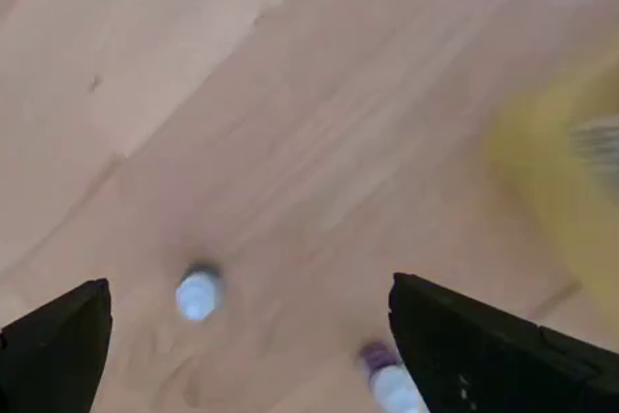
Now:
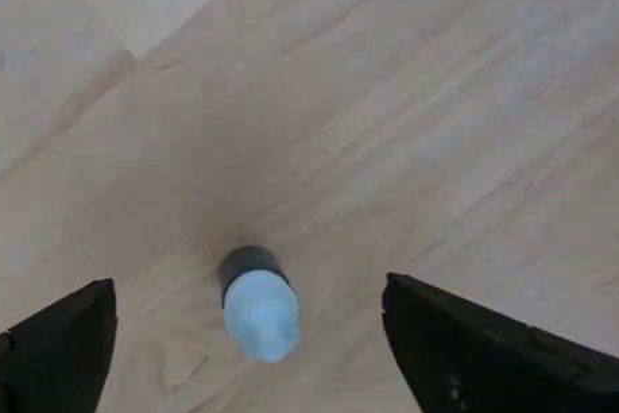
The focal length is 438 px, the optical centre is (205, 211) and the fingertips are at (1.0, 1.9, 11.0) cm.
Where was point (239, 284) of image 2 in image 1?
[191, 280]
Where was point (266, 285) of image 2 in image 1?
[209, 280]
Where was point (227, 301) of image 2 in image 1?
[184, 290]
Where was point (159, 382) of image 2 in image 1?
[155, 351]
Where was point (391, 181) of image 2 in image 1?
[287, 210]
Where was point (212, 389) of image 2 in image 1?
[188, 353]
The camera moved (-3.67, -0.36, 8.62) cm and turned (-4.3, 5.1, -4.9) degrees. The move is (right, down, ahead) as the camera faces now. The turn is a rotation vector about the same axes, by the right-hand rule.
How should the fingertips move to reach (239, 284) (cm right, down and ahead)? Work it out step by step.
Match in image 1: (191, 280)
Lens distortion: small
With the camera's turn undone = (191, 280) rotated by (4.3, -5.1, 4.9) degrees = (148, 244)
Shift in x = 148 - 239 = -91 px
Pixels from centre = 148 - 205 = -57 px
Depth = (focal length * move right - pixels from centre * move ahead) / shift = (438 * (-3.67) - (-57) * 8.62) / (-91) = (-1607.46 - (-491.34)) / (-91) = -1116.12 / (-91) = 12.3 cm
Right of the camera = (x - centre x) * depth / focal length = (239 - 205) * 12.3 / 438 = 1.0 cm
Down from the camera = (y - centre y) * depth / focal length = (284 - 211) * 12.3 / 438 = 2.1 cm
Offset = (right, down, depth) - fingertips = (1.0, 2.1, 12.3) - (1.0, 1.9, 11.0) = (0.0, 0.2, 1.3) cm
Is that point where the fingertips would close? maybe
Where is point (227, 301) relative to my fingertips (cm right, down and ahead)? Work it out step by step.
Match in image 1: (184, 290)
Lens distortion: small
With the camera's turn undone = (184, 290) rotated by (4.3, -5.1, 4.9) degrees = (140, 253)
Shift in x = 140 - 227 = -87 px
Pixels from centre = 140 - 205 = -65 px
Depth = (focal length * move right - pixels from centre * move ahead) / shift = (438 * (-3.67) - (-65) * 8.62) / (-87) = (-1607.46 - (-560.3)) / (-87) = -1047.16 / (-87) = 12.0 cm
Right of the camera = (x - centre x) * depth / focal length = (227 - 205) * 12.0 / 438 = 0.6 cm
Down from the camera = (y - centre y) * depth / focal length = (301 - 211) * 12.0 / 438 = 2.5 cm
Offset = (right, down, depth) - fingertips = (0.6, 2.5, 12.0) - (1.0, 1.9, 11.0) = (-0.4, 0.6, 1.0) cm
Is that point where the fingertips would close? maybe
